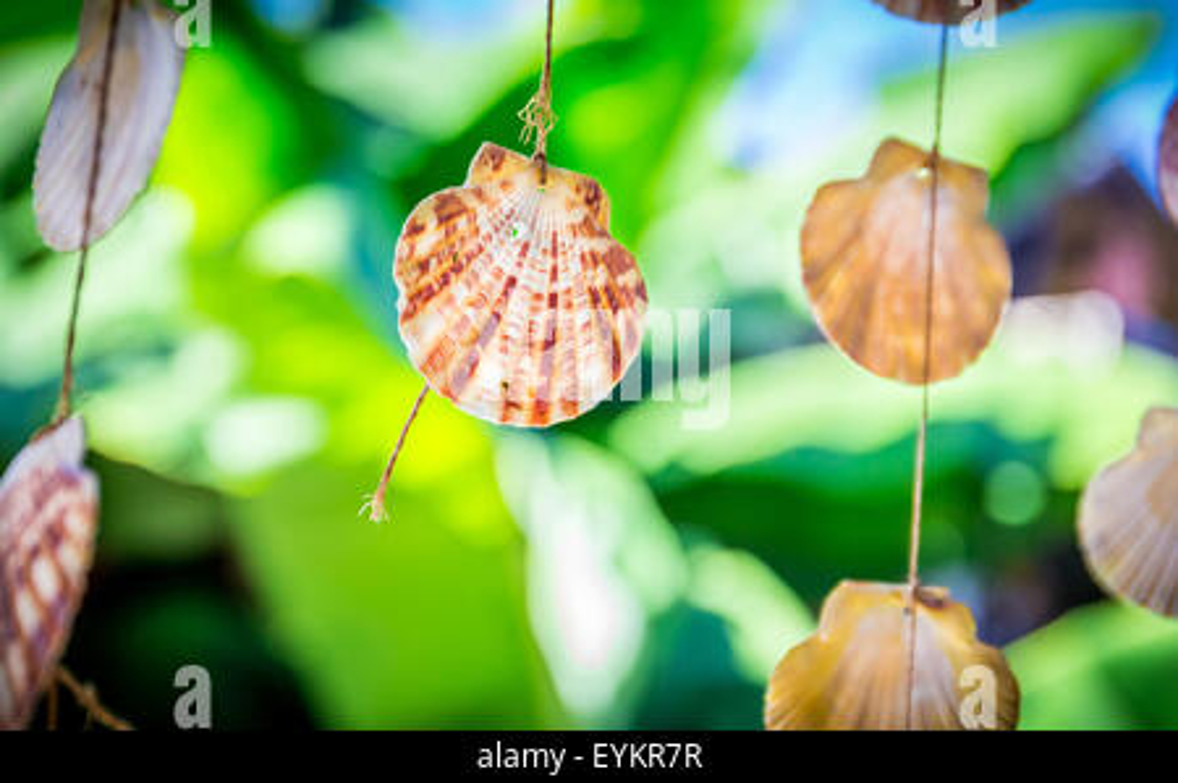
The seashell located at (519,291) measures 4.4 centimetres across.
